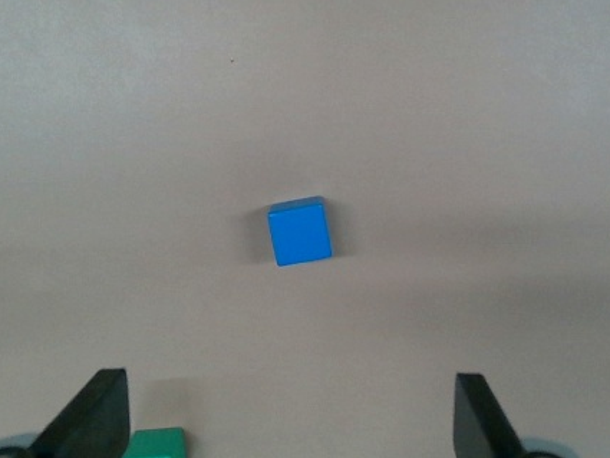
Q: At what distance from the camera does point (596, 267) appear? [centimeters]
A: I'd estimate 55.3 cm.
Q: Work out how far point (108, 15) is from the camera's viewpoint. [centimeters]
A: 50.0 cm, roughly.
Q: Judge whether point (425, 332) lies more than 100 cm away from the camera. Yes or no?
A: No.
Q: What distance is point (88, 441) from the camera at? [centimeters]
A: That's 13.2 cm.
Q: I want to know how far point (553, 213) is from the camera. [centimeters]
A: Its depth is about 54.1 cm.
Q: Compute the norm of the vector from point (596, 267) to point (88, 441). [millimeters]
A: Best guess: 545 mm.
